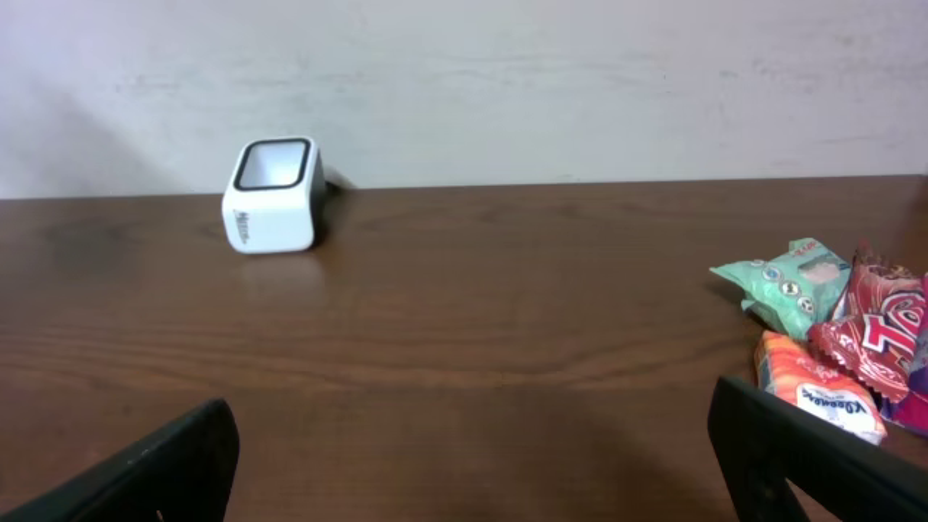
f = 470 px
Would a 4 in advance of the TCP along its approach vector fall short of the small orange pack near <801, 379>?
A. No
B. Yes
B.
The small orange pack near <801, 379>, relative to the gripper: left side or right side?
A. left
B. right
B.
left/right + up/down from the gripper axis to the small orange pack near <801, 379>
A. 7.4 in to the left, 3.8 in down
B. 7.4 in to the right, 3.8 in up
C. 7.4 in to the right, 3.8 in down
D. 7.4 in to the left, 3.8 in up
C.
